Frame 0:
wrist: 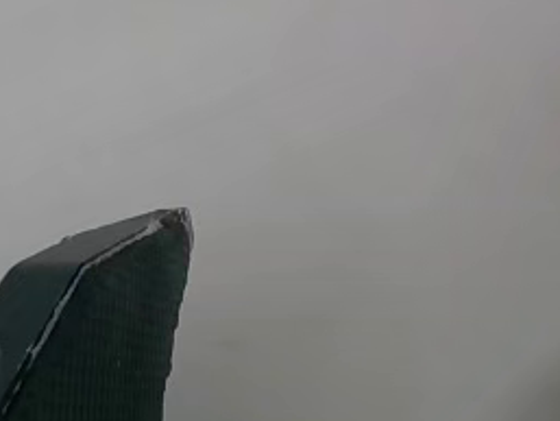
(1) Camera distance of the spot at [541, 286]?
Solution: 11.5 cm
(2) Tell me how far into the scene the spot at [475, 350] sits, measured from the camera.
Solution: 11.2 cm
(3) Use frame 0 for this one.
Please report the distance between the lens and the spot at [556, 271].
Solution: 11.6 cm
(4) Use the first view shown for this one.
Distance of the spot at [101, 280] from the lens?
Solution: 8.0 cm
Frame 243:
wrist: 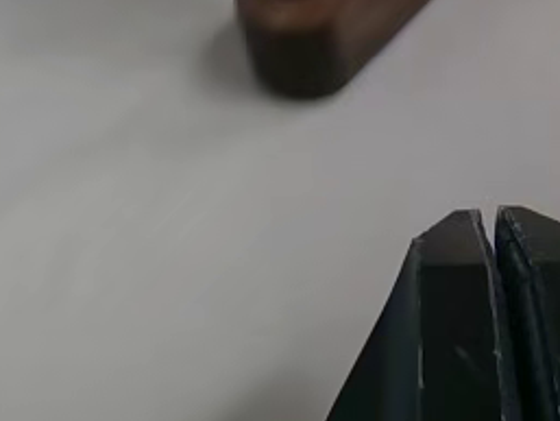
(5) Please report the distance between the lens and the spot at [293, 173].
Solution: 16.3 cm
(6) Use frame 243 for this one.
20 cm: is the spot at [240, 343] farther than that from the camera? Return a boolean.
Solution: False
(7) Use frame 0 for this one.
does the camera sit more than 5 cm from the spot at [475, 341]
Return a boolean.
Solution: True
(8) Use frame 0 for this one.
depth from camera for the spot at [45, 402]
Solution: 7.0 cm
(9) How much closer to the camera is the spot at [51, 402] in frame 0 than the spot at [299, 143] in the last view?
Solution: 9.7 cm
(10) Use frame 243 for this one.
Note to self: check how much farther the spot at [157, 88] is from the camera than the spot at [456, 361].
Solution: 11.6 cm
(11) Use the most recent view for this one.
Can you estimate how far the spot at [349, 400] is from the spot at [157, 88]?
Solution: 12.5 cm
